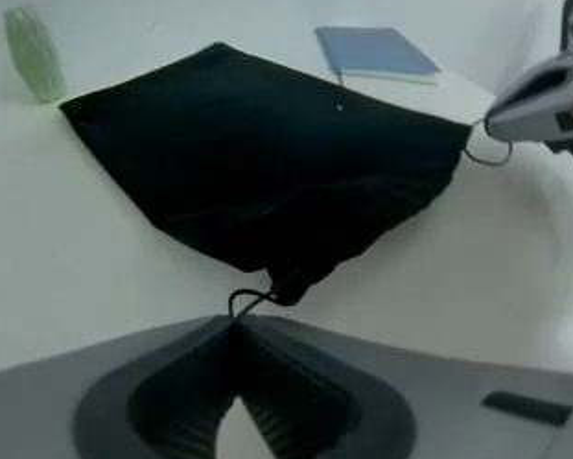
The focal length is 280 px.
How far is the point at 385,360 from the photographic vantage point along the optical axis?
81mm

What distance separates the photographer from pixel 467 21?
529 mm

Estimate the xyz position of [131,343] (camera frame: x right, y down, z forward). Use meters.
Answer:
(-0.047, 0.038, 0.078)

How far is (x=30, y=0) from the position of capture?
18.5 cm

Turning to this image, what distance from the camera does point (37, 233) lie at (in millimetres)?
167

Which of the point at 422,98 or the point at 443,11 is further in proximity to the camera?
the point at 443,11

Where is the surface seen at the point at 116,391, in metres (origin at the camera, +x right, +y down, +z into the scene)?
(-0.038, 0.040, 0.055)

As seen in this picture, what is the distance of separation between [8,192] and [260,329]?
27.3 cm

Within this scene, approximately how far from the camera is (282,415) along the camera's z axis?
90 millimetres

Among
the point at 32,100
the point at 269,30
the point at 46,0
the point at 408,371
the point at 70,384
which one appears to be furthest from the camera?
the point at 269,30

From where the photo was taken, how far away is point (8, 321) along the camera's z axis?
127 millimetres

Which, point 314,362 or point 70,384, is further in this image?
point 314,362

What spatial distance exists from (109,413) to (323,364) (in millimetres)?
56

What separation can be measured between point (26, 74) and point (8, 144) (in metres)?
0.09

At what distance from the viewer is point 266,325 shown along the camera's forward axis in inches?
4.14

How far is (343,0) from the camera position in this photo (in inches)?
15.72

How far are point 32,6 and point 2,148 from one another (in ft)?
0.66

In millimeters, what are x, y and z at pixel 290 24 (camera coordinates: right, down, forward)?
(19, -344, 397)

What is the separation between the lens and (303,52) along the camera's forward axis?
38.1 cm

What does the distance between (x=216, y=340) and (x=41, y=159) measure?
272 mm

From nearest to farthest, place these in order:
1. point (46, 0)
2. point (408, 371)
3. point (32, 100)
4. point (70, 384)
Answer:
point (70, 384) < point (408, 371) < point (46, 0) < point (32, 100)

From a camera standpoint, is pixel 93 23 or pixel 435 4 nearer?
pixel 93 23

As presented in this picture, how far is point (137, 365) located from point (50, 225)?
18.4 cm
